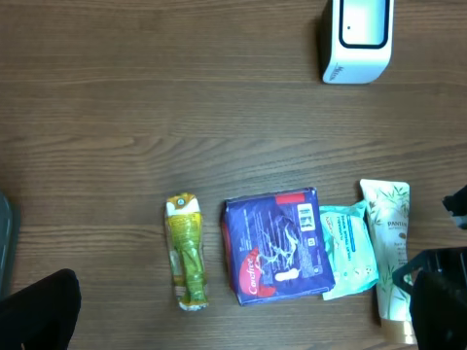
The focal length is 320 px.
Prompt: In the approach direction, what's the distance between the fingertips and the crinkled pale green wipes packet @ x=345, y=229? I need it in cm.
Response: Around 27.6cm.

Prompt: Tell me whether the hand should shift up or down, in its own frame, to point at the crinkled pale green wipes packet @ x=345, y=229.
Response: Down.

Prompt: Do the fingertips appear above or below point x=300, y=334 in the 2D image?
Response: Above.

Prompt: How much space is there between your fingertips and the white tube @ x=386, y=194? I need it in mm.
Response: Around 407mm.

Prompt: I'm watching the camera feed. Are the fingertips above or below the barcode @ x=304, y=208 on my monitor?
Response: Below.

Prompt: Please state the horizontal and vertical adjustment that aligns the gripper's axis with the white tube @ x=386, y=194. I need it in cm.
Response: 20.7cm right and 14.7cm down.

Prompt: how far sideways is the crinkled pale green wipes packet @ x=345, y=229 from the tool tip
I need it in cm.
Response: 14.1cm right.

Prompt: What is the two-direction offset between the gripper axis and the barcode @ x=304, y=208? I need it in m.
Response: 0.080m right and 0.138m down.

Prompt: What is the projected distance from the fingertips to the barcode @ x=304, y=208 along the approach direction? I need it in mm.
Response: Around 267mm.

